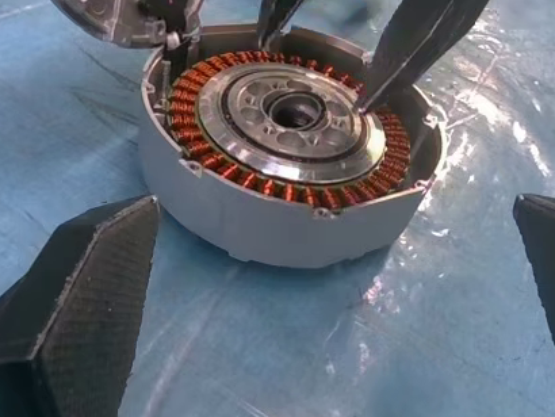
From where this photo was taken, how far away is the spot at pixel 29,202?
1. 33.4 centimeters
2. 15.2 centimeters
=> 2
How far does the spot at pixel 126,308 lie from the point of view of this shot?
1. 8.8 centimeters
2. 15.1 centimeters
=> 1
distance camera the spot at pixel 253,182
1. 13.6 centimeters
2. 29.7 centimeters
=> 1
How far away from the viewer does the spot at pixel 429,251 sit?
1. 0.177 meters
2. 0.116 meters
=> 1
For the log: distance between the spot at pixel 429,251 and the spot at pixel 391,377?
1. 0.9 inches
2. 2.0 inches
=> 2
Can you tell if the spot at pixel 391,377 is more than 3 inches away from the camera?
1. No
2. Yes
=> 2
